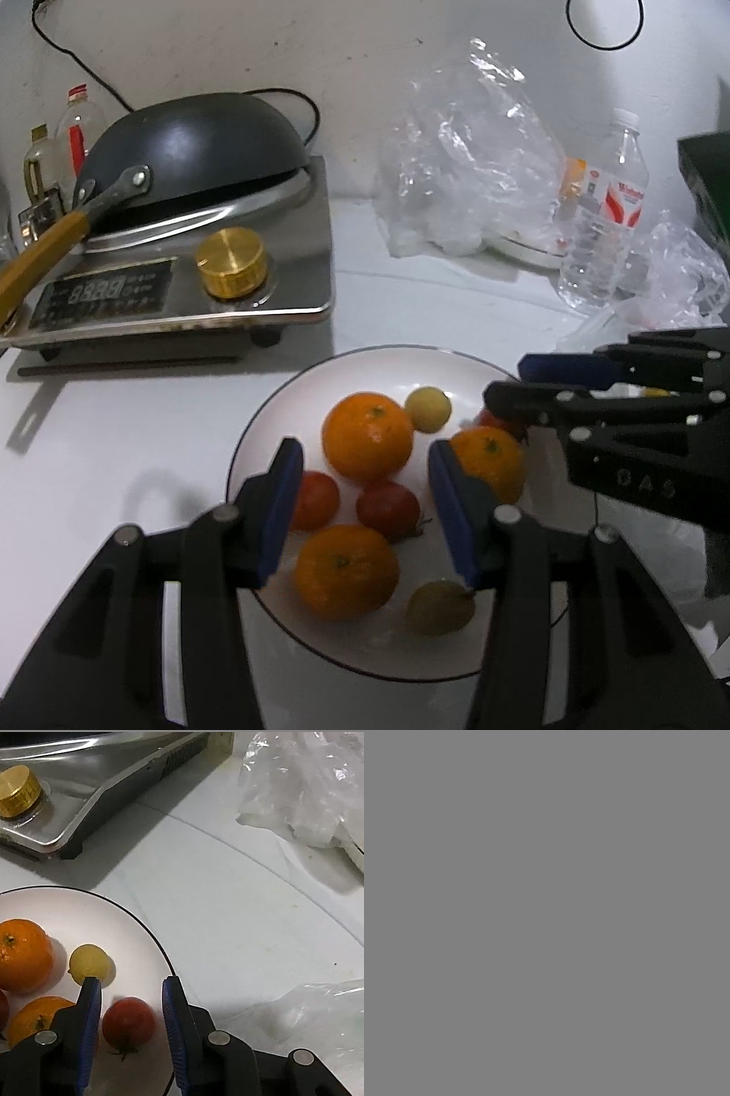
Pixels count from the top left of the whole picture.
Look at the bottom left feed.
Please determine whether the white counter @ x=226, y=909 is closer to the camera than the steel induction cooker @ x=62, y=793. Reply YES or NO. NO
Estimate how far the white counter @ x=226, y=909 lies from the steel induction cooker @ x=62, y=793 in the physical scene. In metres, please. roughly 0.15 metres
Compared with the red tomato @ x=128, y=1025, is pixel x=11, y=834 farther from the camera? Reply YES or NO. YES
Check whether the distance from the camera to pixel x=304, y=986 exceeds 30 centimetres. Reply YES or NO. NO
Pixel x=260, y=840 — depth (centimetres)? The camera is 29 centimetres from pixel x=260, y=840.
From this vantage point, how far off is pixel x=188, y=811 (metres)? It's 0.31 metres away.
